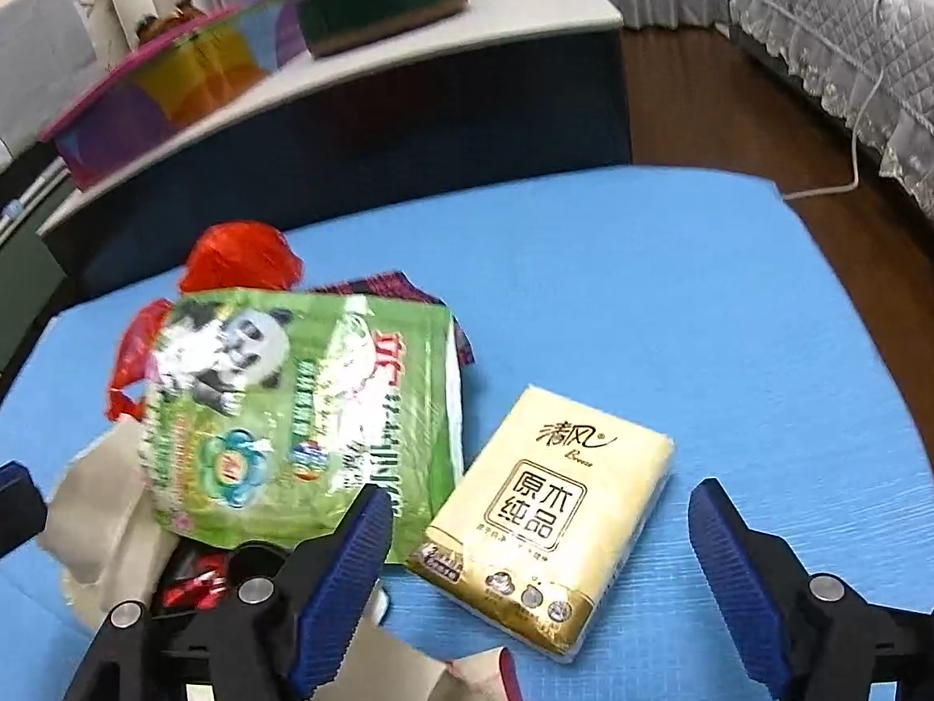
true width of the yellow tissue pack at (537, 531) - 5.3 centimetres
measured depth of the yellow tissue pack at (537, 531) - 13.1 centimetres
